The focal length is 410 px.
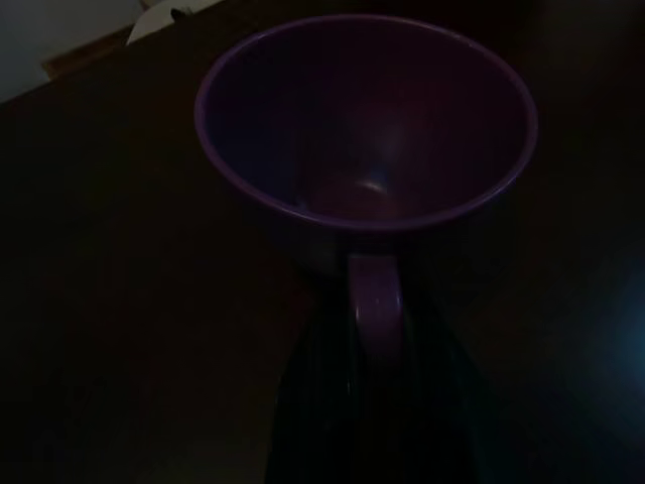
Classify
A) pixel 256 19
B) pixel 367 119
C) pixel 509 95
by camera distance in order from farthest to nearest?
pixel 256 19
pixel 367 119
pixel 509 95

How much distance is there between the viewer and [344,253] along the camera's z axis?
0.099 meters

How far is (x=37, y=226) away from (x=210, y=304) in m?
0.098

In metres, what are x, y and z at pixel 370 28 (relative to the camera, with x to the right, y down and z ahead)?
(0.016, -0.070, 0.140)

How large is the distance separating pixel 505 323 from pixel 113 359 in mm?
147

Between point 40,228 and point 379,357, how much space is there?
7.04 inches

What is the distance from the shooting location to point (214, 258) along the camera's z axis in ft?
0.580

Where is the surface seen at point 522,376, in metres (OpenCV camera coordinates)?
(0.069, 0.049, 0.142)

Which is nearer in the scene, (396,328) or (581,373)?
(396,328)

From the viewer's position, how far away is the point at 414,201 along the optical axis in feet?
0.536

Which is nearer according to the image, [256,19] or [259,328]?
[259,328]

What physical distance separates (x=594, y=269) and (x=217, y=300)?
0.152 meters

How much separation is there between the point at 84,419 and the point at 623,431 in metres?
0.177

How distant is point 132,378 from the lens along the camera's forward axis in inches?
5.83

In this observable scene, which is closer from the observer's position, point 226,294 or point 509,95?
point 509,95

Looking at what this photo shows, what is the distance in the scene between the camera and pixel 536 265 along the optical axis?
16.7cm

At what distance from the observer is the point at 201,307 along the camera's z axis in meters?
0.163

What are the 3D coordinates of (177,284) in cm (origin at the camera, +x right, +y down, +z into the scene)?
(-5.9, 2.1, 17.0)

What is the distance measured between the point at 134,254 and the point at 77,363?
49mm

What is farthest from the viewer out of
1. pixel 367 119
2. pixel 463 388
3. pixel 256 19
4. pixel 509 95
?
pixel 256 19

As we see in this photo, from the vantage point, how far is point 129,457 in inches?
5.24

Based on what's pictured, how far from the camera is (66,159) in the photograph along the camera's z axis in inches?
8.57

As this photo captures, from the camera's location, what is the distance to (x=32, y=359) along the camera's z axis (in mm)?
155
